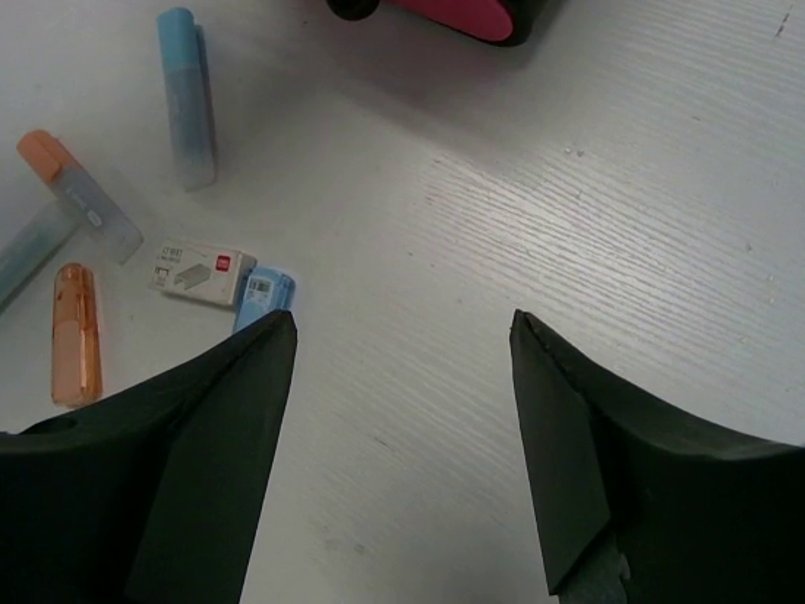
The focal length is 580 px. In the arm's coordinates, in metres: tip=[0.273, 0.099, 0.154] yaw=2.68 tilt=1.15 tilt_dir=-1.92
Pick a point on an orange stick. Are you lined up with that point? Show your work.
Orange stick: pixel (76, 332)
Spot straight below the gripper: (485, 364)
Offset right in the image ≈ -0.241 m
Offset up in the image ≈ 0.019 m
Image right, in the arm's axes = (cos(yaw), sin(yaw)) = (cos(2.68), sin(2.68)) = (-0.895, 0.445)
Image up, in the arm's axes = (-sin(yaw), cos(yaw)) = (-0.445, -0.895)
Move = offset right × image right + offset up × image up = -0.241 × (-0.895, 0.445) + 0.019 × (-0.445, -0.895) = (0.207, -0.124) m
Goal = tip + move = (0.273, 0.099) + (0.207, -0.124) = (0.480, -0.025) m
Distance to move = √(0.207² + (-0.124)²) = 0.241 m
Lined up (within 0.02 m)? 0.241 ≥ 0.02, so no
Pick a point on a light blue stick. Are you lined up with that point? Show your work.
Light blue stick: pixel (186, 117)
Spot straight below the gripper: (485, 364)
Offset right in the image ≈ -0.175 m
Offset up in the image ≈ 0.145 m
Image right, in the arm's axes = (cos(yaw), sin(yaw)) = (cos(2.68), sin(2.68)) = (-0.895, 0.445)
Image up, in the arm's axes = (-sin(yaw), cos(yaw)) = (-0.445, -0.895)
Move = offset right × image right + offset up × image up = -0.175 × (-0.895, 0.445) + 0.145 × (-0.445, -0.895) = (0.092, -0.208) m
Goal = tip + move = (0.273, 0.099) + (0.092, -0.208) = (0.365, -0.109) m
Distance to move = √(0.092² + (-0.208)²) = 0.227 m
Lined up (within 0.02 m)? 0.227 ≥ 0.02, so no
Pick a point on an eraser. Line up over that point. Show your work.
Eraser: pixel (204, 272)
Spot straight below the gripper: (485, 364)
Offset right in the image ≈ -0.153 m
Offset up in the image ≈ 0.050 m
Image right, in the arm's axes = (cos(yaw), sin(yaw)) = (cos(2.68), sin(2.68)) = (-0.895, 0.445)
Image up, in the arm's axes = (-sin(yaw), cos(yaw)) = (-0.445, -0.895)
Move = offset right × image right + offset up × image up = -0.153 × (-0.895, 0.445) + 0.050 × (-0.445, -0.895) = (0.115, -0.113) m
Goal = tip + move = (0.273, 0.099) + (0.115, -0.113) = (0.388, -0.014) m
Distance to move = √(0.115² + (-0.113)²) = 0.161 m
Lined up to begin with (within 0.02 m)? 0.161 ≥ 0.02, so no
